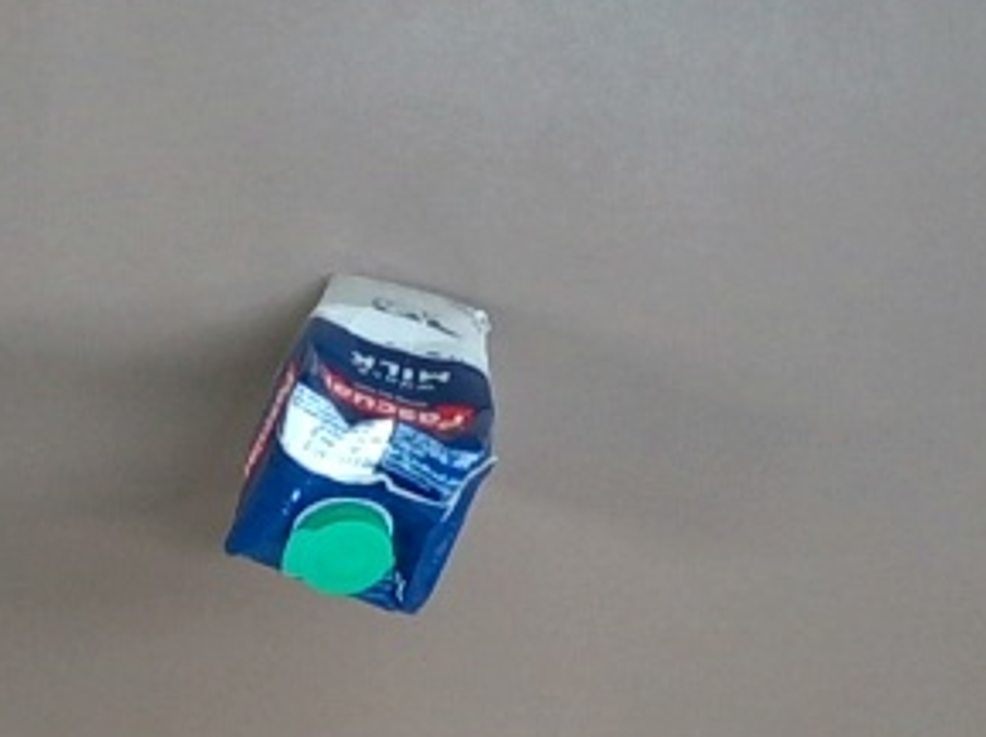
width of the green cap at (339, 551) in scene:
0.03m
